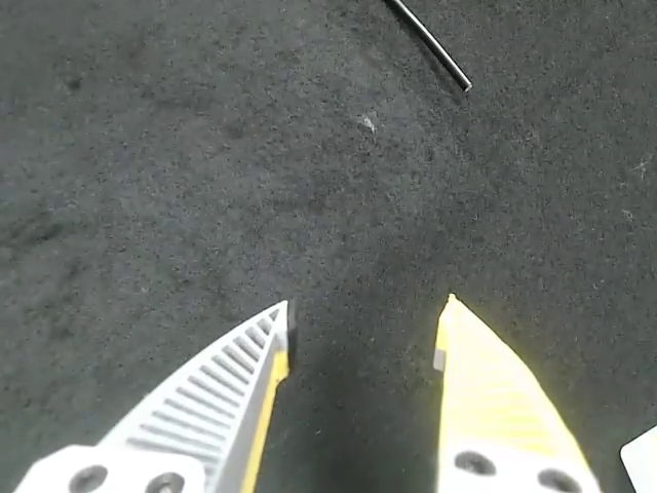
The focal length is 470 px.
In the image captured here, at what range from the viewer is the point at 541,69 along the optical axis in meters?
0.246

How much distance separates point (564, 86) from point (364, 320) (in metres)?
0.168

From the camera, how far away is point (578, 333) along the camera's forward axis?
21.3cm

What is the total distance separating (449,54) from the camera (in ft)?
0.769

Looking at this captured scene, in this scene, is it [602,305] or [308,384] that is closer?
[308,384]

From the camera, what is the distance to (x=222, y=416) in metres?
0.086

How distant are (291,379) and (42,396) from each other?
86mm

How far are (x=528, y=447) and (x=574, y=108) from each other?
221 millimetres

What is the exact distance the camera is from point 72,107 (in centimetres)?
18.5

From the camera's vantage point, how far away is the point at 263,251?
0.188 metres

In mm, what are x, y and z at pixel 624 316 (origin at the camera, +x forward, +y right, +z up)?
(221, 145, -36)

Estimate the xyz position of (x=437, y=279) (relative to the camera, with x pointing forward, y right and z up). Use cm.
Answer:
(20.3, 5.2, -1.7)

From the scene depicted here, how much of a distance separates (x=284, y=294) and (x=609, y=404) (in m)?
0.154

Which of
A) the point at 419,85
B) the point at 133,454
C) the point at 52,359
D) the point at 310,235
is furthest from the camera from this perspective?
the point at 419,85

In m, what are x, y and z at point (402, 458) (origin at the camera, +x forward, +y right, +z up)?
(0.182, 0.033, -0.084)

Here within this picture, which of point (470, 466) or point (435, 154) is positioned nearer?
point (470, 466)

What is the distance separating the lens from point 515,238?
0.217m

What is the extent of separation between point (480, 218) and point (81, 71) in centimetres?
18.2

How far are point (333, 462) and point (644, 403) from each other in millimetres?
149

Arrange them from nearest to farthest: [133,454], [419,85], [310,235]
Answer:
[133,454]
[310,235]
[419,85]

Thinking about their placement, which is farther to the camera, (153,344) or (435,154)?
(435,154)

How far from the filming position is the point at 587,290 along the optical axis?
0.721 ft

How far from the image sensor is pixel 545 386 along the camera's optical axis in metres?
0.203
